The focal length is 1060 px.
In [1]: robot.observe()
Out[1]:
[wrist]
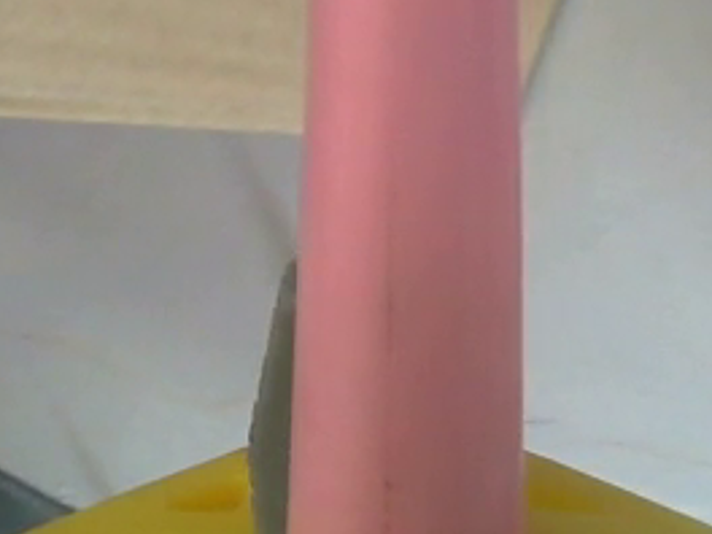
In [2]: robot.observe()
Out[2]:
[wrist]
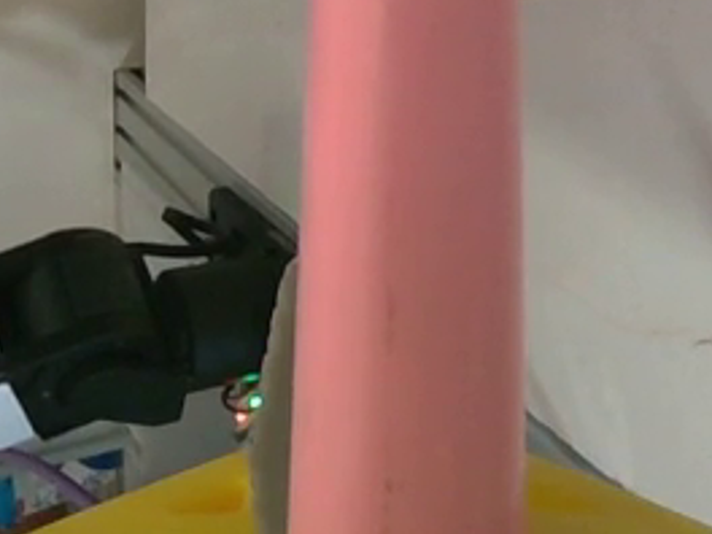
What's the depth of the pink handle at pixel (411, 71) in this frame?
62 mm

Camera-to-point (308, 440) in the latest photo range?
64 mm

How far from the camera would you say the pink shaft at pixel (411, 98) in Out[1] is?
61 mm

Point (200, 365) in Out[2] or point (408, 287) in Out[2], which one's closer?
Point (408, 287) in Out[2]

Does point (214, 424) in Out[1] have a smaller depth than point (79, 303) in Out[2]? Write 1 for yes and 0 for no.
1

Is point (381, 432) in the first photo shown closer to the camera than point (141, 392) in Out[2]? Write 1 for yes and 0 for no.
1

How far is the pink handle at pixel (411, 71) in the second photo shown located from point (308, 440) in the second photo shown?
22 mm

